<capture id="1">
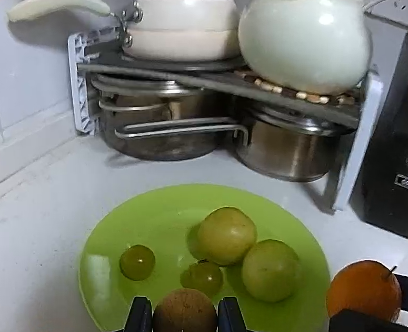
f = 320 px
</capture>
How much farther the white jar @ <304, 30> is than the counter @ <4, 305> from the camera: 67 mm.
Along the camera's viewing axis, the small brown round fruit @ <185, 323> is 105 mm out.
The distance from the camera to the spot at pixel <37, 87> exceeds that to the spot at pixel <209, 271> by 169 mm.
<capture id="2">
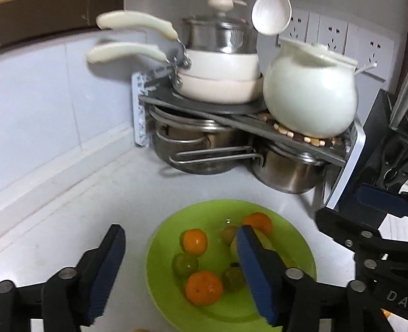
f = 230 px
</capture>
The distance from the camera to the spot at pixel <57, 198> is 340 mm.
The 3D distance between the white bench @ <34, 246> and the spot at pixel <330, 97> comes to 464 mm.
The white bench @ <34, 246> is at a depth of 255 mm.
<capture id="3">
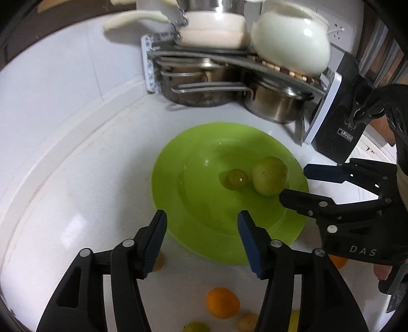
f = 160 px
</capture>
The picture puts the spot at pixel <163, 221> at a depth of 108 mm.
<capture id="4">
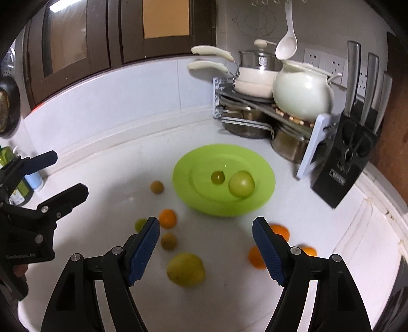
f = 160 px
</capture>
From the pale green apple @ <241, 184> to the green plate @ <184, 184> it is 117 mm.
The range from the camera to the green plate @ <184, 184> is 318 mm.
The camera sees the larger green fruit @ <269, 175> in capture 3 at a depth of 172 mm.
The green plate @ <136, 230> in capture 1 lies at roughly 307 mm from the camera.
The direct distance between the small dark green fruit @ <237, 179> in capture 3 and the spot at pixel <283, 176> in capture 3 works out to 58 mm.
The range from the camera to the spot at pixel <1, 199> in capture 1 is 351 mm.
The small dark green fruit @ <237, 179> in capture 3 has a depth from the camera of 194 mm.
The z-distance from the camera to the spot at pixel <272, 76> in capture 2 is 303 mm.
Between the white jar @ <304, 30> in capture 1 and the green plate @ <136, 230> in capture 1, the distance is 259 mm.
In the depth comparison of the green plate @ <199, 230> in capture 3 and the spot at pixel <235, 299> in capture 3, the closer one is the spot at pixel <235, 299> in capture 3.
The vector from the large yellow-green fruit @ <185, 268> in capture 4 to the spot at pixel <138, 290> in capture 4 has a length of 97 mm.
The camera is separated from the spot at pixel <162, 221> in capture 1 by 326 mm.
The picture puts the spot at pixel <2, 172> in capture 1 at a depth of 381 mm.
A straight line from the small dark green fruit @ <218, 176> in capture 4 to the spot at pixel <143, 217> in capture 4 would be 169 mm long.
